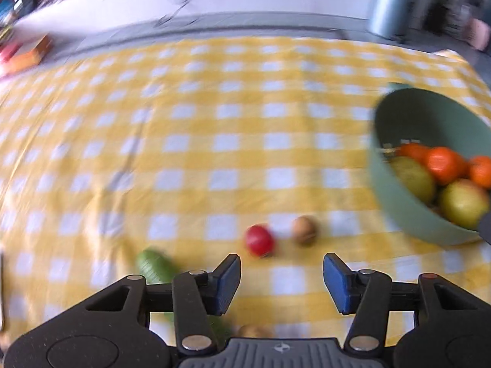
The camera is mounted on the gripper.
**Question:** How wide must the gripper open to fit around the red fruit near (260,239)?
**Answer:** Approx. 2.7 centimeters

**Question:** the depth at the red fruit near (260,239)?
**Answer:** Approx. 25.9 centimeters

**Question:** Which of the yellow-and-white checked tablecloth near (188,151) and the green bowl near (402,212) is at the front, depth-wise?
**Answer:** The green bowl

**Question:** How distant is the red fruit near (260,239) from the green bowl near (402,212)?
**Answer:** Approx. 13.5 centimeters

